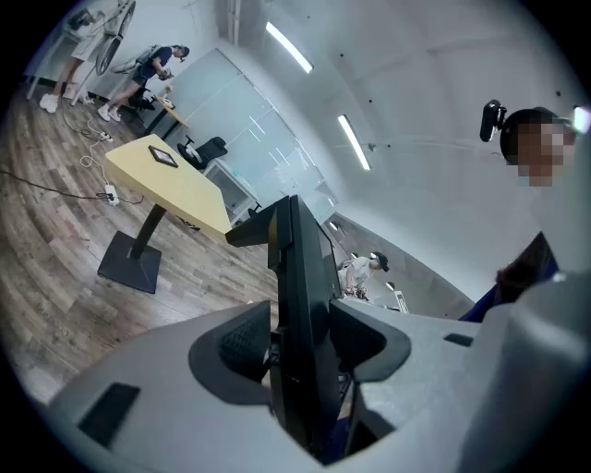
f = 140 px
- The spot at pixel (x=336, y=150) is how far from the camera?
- 3.5 m.
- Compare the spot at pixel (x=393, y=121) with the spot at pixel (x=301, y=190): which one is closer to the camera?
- The spot at pixel (x=393, y=121).
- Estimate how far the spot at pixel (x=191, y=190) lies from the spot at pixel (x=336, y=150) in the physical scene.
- 4.0 m.
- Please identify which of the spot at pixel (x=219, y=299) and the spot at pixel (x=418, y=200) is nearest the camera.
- The spot at pixel (x=219, y=299).
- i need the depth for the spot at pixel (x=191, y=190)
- 0.6 m.
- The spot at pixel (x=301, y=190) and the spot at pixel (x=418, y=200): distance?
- 3.0 m.
